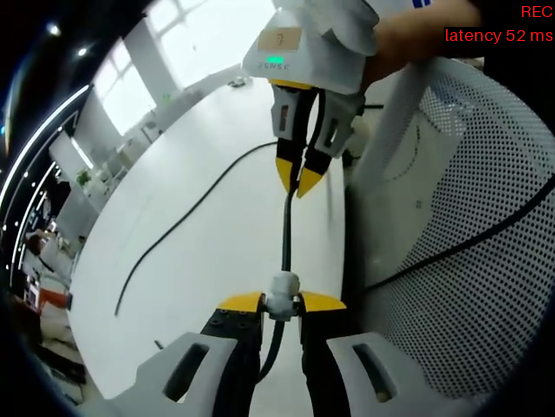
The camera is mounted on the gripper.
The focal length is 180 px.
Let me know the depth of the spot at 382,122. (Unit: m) 0.200
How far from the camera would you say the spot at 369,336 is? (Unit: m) 0.056
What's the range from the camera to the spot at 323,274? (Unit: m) 0.218
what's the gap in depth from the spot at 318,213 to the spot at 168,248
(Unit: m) 0.047
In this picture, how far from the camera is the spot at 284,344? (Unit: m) 0.176
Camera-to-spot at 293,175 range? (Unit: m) 0.195
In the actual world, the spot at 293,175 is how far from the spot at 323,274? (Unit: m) 0.127
